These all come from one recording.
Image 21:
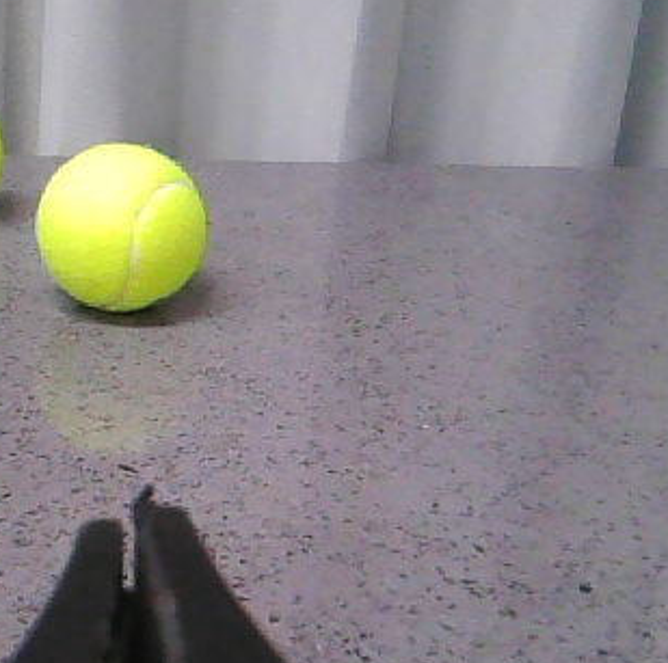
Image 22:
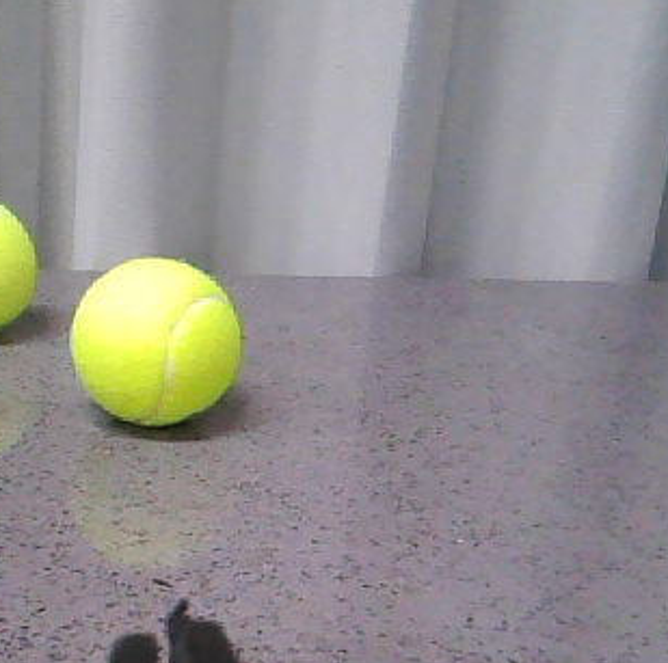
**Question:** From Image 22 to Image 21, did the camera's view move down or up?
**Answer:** Down

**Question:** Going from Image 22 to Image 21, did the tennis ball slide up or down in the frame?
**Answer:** Up

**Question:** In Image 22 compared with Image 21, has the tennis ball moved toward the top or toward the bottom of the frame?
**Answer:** Toward the bottom

